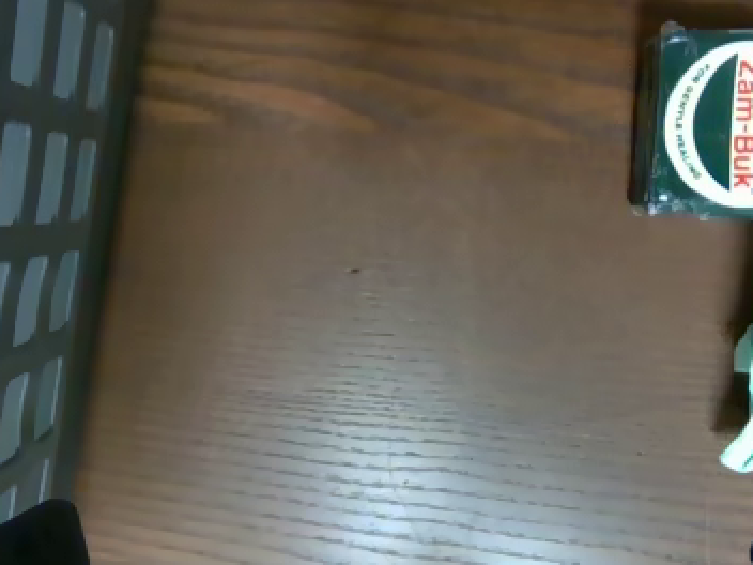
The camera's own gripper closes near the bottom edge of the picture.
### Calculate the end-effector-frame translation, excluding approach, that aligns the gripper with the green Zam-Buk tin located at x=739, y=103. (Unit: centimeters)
right 11.0; up 2.8

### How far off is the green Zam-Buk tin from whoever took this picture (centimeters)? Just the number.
23.1

